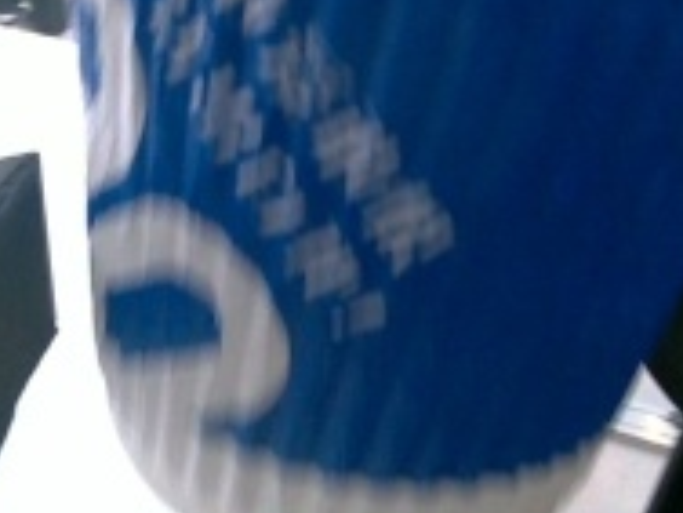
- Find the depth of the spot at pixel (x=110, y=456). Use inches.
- 10.8 inches
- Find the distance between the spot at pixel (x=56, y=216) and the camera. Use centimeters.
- 36.9 centimeters
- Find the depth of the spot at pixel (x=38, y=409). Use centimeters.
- 27.9 centimeters
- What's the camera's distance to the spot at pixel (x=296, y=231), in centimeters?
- 4.9 centimeters
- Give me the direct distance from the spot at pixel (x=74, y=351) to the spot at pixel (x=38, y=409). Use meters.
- 0.032 meters
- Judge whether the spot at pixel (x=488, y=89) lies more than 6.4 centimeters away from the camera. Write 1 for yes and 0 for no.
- 0
